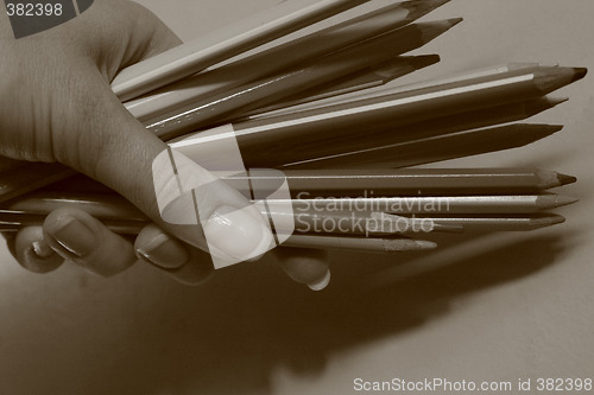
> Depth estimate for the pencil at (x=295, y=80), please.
That's 30.2 centimetres.
